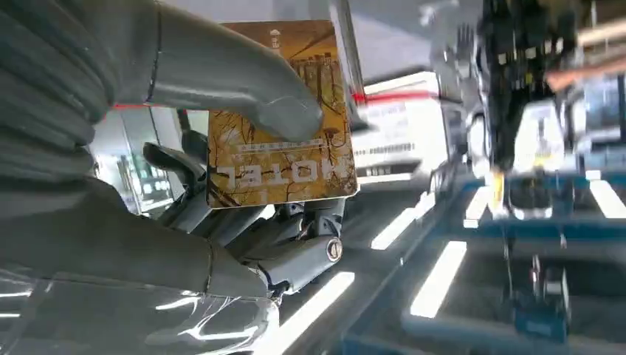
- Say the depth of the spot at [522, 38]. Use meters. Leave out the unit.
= 1.724
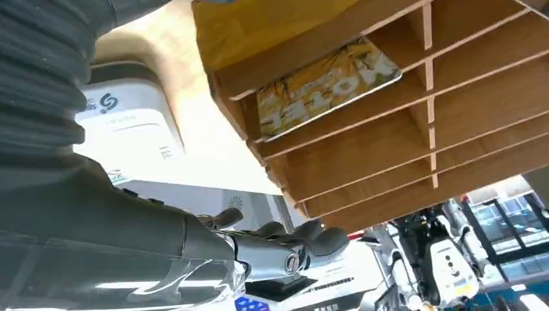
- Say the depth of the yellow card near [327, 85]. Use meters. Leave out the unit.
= 0.108
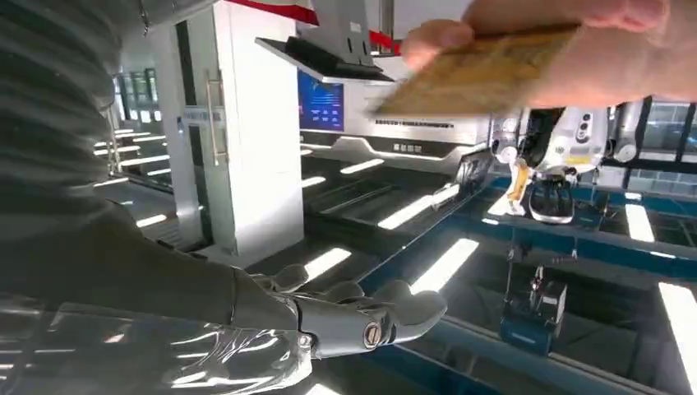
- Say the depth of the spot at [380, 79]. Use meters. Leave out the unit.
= 1.334
